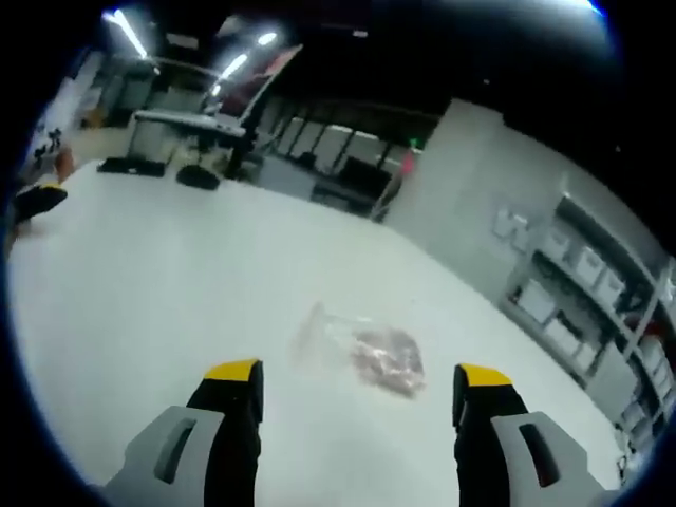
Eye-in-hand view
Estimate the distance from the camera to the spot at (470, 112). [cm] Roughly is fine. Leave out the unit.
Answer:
210
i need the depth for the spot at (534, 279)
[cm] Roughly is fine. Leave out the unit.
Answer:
188
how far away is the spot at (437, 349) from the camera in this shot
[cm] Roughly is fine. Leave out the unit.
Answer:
28
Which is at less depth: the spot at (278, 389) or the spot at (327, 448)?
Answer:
spot at (327, 448)
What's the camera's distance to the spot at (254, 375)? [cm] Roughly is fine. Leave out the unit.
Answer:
9
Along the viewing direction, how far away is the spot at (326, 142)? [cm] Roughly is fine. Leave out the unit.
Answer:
402
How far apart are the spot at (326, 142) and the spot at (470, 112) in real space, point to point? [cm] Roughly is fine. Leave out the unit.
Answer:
284
